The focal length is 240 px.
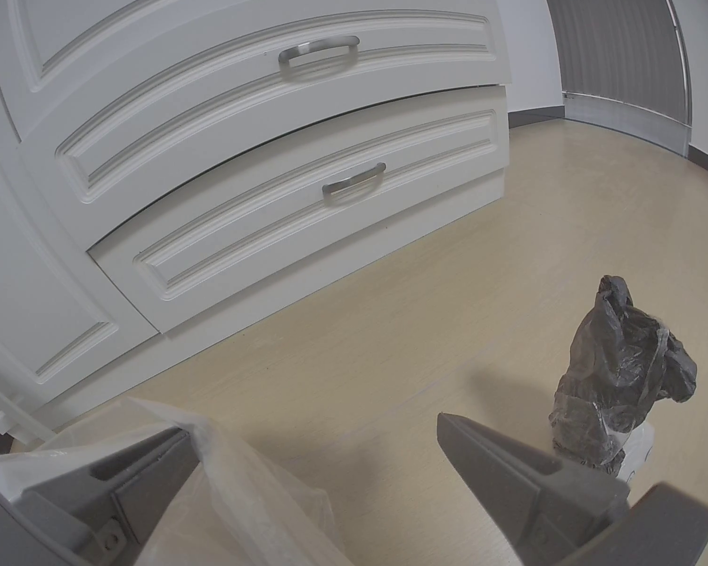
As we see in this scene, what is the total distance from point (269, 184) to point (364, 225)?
167mm

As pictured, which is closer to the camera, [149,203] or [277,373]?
[149,203]

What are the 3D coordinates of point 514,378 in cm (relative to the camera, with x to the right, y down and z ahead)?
(18.7, 10.4, 24.5)

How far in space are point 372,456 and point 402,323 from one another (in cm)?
18.2

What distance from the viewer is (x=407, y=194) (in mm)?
415

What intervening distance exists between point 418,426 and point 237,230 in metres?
0.336

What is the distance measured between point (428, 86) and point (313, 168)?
0.736 ft

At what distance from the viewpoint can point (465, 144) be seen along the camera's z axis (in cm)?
41.5

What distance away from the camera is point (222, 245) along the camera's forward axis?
12.50 inches

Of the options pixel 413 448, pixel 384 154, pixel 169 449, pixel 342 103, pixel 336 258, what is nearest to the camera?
pixel 169 449

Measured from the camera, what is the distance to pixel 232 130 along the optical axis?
24.2 cm

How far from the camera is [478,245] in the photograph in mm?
439

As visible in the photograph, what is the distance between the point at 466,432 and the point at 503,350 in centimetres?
24.8

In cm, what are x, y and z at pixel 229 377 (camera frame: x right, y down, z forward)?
(-19.3, 14.8, 33.6)

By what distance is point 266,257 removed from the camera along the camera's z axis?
1.174ft

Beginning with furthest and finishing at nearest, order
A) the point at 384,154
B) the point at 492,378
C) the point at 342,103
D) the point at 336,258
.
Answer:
the point at 336,258 > the point at 384,154 > the point at 342,103 > the point at 492,378

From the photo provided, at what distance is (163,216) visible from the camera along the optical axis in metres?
0.258

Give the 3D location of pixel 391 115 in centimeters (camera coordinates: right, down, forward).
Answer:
(6.1, -25.2, 33.2)

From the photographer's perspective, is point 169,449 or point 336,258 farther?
point 336,258

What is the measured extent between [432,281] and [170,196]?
15.84 inches

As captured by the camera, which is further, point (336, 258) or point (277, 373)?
point (336, 258)

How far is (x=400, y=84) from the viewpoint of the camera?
300 mm

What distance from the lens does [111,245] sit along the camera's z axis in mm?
233
